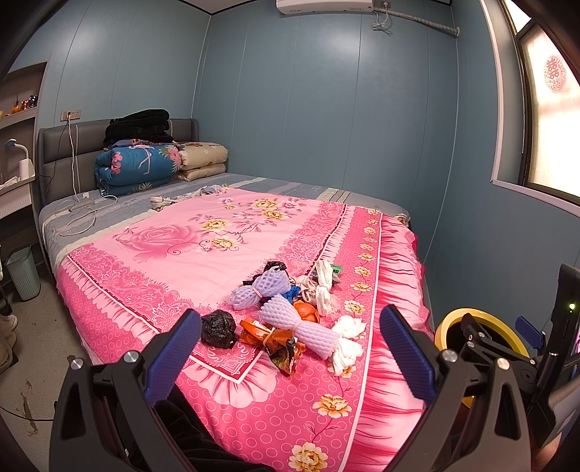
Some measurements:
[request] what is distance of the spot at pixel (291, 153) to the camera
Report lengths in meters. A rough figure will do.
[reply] 1.92 m
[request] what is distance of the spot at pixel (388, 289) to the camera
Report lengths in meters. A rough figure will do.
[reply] 0.56 m
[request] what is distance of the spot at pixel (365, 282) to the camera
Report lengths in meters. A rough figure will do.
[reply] 0.58 m
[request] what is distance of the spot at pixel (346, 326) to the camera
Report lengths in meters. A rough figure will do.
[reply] 0.40 m
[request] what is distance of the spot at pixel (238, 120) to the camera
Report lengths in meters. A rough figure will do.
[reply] 1.99 m
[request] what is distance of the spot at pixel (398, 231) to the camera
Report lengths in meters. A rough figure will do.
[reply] 0.90 m
